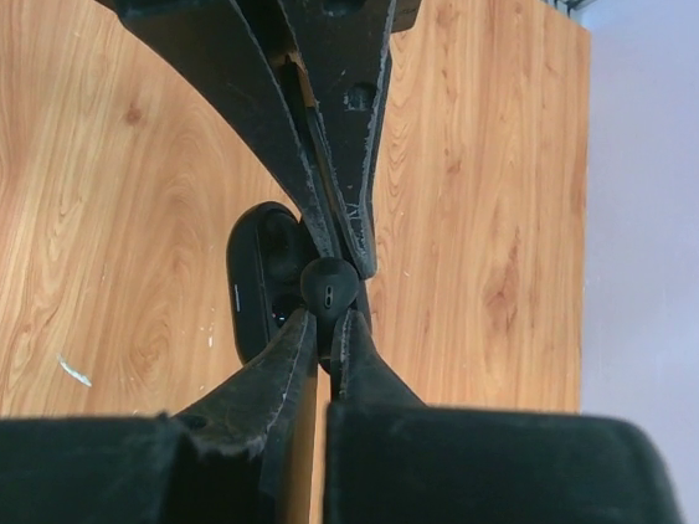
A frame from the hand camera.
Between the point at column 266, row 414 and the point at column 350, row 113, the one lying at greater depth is the point at column 350, row 113.
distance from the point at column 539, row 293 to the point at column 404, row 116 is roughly 28.1 cm
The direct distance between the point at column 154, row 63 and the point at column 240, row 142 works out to 9.6 cm.
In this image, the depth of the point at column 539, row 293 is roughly 67.2 cm.
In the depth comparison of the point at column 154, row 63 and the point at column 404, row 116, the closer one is the point at column 154, row 63.
